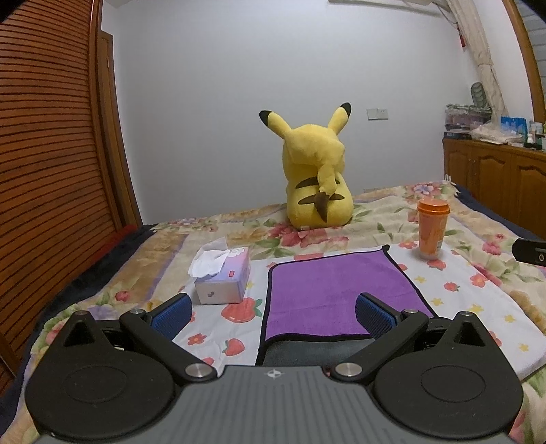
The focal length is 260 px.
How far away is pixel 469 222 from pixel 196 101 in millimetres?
1806

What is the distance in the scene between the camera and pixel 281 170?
5.902 feet

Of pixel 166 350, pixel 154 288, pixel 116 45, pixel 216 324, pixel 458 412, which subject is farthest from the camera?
pixel 116 45

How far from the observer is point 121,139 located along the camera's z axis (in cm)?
163.2

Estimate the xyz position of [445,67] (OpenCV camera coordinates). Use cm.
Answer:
(141.0, -140.8, 140.3)

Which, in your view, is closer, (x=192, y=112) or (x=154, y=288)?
(x=154, y=288)

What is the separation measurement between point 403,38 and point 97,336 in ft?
7.63

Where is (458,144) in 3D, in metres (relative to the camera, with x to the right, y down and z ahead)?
(1.377, -0.697, 1.464)

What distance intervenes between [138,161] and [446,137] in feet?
8.16

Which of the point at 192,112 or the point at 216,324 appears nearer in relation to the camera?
the point at 216,324

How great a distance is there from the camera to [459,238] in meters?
0.62

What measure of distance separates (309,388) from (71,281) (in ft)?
2.71

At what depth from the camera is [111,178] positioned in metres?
0.84

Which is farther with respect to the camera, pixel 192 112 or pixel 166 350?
pixel 192 112

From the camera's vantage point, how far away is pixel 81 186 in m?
0.67

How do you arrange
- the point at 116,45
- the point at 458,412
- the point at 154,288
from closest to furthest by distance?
the point at 458,412 → the point at 154,288 → the point at 116,45

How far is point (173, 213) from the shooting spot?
1920 millimetres

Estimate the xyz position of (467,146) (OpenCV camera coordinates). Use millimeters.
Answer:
(1370, -650, 1350)

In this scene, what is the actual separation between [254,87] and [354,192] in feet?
3.52

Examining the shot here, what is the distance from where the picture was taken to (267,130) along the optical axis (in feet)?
5.56

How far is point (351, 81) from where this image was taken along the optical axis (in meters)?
1.55

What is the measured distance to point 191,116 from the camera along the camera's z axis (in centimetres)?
164.4

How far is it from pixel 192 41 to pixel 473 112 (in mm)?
2139
